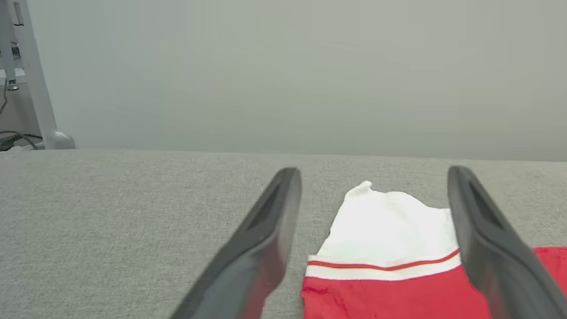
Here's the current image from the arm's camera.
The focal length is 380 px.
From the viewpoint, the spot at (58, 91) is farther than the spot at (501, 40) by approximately 12.3 cm.
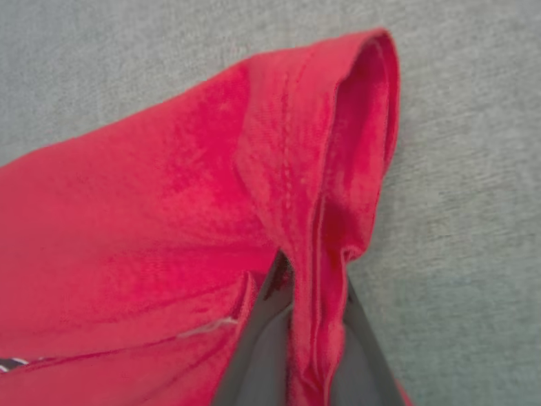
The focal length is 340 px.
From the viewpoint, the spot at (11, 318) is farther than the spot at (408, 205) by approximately 5.7 cm.
